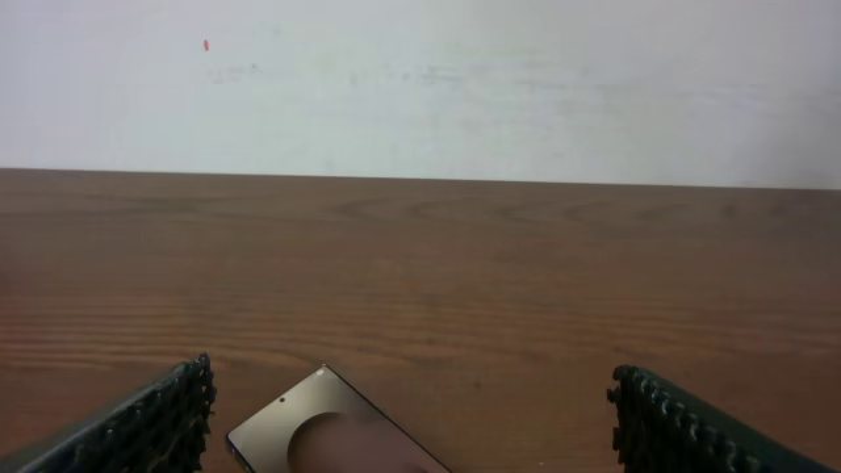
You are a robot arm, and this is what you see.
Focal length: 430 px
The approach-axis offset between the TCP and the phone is 106 mm.
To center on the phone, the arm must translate left.
